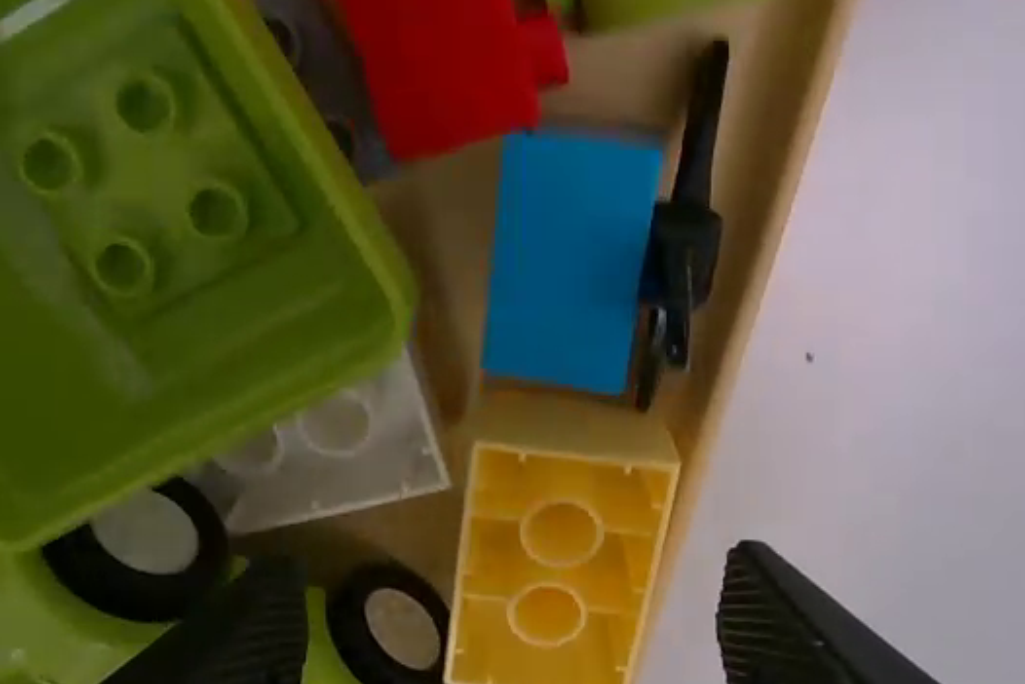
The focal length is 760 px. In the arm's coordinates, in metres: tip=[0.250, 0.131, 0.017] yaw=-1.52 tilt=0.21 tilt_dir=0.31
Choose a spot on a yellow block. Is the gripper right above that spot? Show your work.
Yellow block: pixel (564, 577)
Where the gripper would land: (524, 492)
Offset right in the image ≈ 0.006 m
Offset up in the image ≈ -0.015 m
Image right, in the arm's axes = (cos(yaw), sin(yaw)) = (cos(-1.52), sin(-1.52)) = (0.051, -0.999)
Image up, in the arm's axes = (-sin(yaw), cos(yaw)) = (0.999, 0.051)
Move = offset right × image right + offset up × image up = 0.006 × (0.051, -0.999) + (-0.015) × (0.999, 0.051) = (-0.015, -0.007) m
Goal = tip + move = (0.250, 0.131) + (-0.015, -0.007) = (0.235, 0.124) m
Distance to move = √((-0.015)² + (-0.007)²) = 0.017 m
Lined up (within 0.02 m)? 0.017 < 0.02, so yes
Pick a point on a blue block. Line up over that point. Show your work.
Blue block: pixel (575, 258)
Where the gripper would land: (524, 492)
Offset right in the image ≈ 0.007 m
Offset up in the image ≈ 0.040 m
Image right, in the arm's axes = (cos(yaw), sin(yaw)) = (cos(-1.52), sin(-1.52)) = (0.051, -0.999)
Image up, in the arm's axes = (-sin(yaw), cos(yaw)) = (0.999, 0.051)
Move = offset right × image right + offset up × image up = 0.007 × (0.051, -0.999) + 0.040 × (0.999, 0.051) = (0.040, -0.005) m
Goal = tip + move = (0.250, 0.131) + (0.040, -0.005) = (0.290, 0.126) m
Distance to move = √(0.040² + (-0.005)²) = 0.040 m
Lined up before the move (within 0.02 m)? 0.040 ≥ 0.02, so no
